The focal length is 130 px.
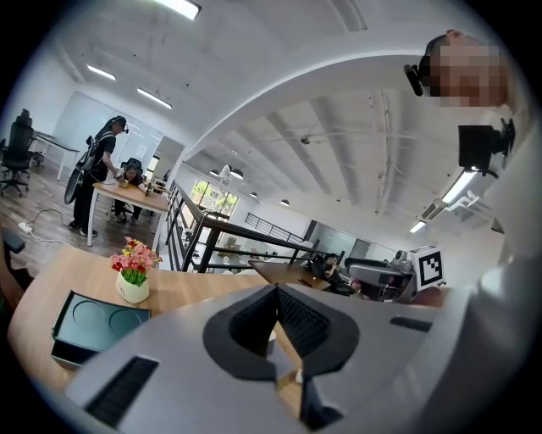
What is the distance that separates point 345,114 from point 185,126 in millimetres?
4712

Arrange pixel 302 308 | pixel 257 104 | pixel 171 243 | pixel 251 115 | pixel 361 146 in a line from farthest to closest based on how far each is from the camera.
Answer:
1. pixel 361 146
2. pixel 171 243
3. pixel 251 115
4. pixel 257 104
5. pixel 302 308

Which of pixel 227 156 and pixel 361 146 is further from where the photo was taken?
pixel 227 156

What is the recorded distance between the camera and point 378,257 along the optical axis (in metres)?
4.450

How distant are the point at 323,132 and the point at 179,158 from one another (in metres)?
4.804

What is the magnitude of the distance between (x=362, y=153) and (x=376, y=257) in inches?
174.54

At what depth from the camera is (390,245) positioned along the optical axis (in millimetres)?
4066

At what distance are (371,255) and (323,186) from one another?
12.395 ft

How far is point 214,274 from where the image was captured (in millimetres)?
711

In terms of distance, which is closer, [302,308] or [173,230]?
[302,308]

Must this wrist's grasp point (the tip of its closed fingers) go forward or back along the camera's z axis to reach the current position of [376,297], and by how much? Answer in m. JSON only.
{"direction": "forward", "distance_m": 0.085}

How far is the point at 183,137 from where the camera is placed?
343.7 centimetres

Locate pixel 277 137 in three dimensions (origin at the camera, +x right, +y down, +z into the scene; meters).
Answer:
(0.139, -2.541, 3.587)

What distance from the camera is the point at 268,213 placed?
7.042m

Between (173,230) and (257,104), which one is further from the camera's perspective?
(173,230)

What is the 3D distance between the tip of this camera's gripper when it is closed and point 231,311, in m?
0.057

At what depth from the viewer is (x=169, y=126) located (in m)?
2.943

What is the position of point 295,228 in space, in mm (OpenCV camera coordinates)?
(1133, 482, 6418)

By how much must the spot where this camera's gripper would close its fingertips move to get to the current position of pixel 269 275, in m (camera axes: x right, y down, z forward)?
(-0.037, 0.461, 0.985)

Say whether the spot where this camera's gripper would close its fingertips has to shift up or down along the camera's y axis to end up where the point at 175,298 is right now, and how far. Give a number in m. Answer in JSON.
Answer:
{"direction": "down", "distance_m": 0.265}

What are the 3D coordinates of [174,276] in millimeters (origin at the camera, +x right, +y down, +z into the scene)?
(-480, 281, 497)

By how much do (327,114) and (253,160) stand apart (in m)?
3.841

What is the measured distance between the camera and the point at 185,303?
0.396 metres

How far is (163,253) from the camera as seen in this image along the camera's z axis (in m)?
1.483

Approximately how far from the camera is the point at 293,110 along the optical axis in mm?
2426

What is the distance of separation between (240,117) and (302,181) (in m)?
4.783

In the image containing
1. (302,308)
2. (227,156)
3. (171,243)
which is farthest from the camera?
(227,156)
